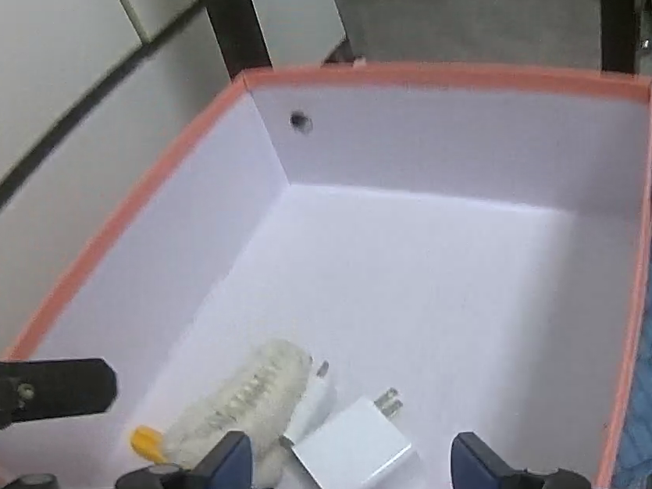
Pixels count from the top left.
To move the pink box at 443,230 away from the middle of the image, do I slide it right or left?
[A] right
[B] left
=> [A]
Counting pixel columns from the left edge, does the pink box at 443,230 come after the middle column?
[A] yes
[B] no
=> [A]
